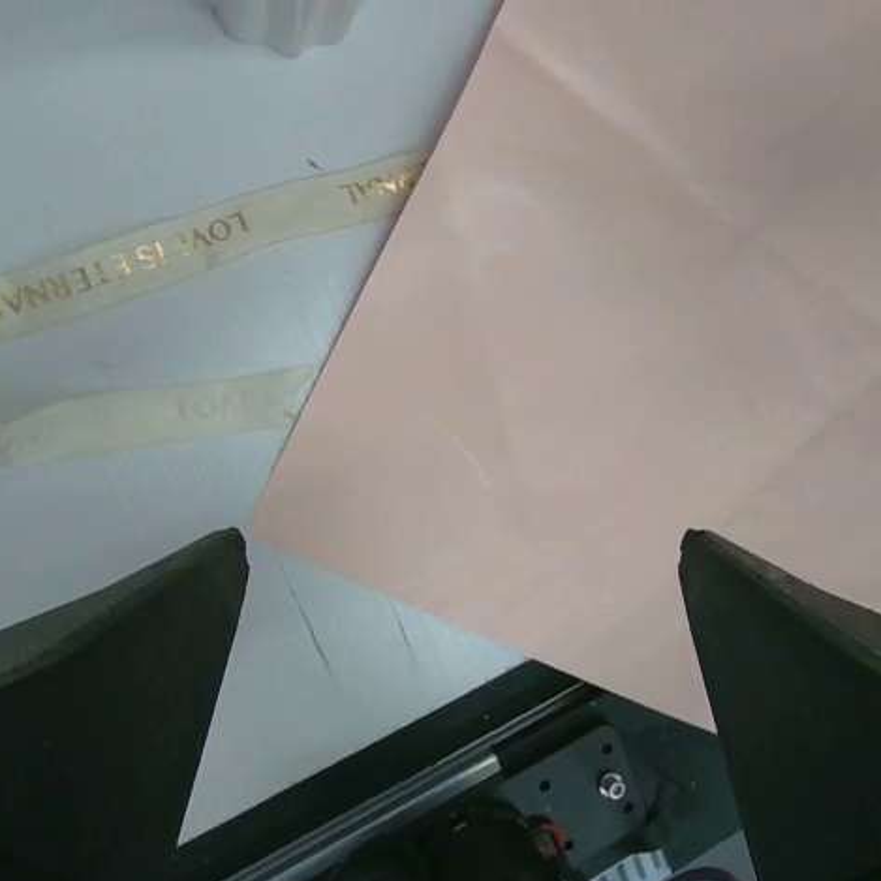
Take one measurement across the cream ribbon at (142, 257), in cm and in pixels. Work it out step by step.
Physical size ≈ 2.5 cm
Edges: (135, 233), (153, 290)
Size in the image = √((153 − 135)² + (290 − 233)²) = 60 px
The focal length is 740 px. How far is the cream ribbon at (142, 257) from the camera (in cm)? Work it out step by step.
Distance from the camera = focal length × physical size / size in the image = 740 × 2.5 / 60 = 30.8 cm
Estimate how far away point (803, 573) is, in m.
0.446
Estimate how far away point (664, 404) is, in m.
0.404
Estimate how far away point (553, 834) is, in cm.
40.4
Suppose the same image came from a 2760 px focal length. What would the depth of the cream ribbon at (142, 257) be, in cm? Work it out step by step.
Distance from the camera = focal length × physical size / size in the image = 2760 × 2.5 / 60 = 115.0 cm
